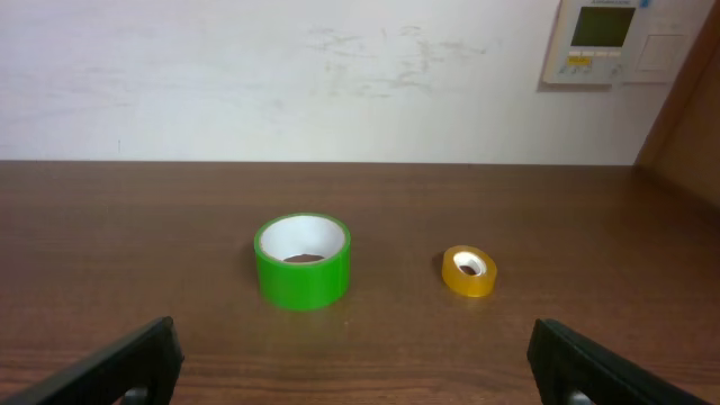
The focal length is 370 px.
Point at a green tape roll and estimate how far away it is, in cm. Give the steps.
Pixel: (300, 286)
Opposite edges: (258, 261), (349, 261)
Size in pixels = 349 - 258 = 91 px
Real size ≈ 8.1 cm
Depth = focal length * real size / size in pixels = 370 * 8.1 / 91 = 32.9 cm
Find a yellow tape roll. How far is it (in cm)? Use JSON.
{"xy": [468, 264], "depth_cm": 38.2}
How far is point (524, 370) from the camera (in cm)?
28.3
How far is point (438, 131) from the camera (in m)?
0.621
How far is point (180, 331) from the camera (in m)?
0.308
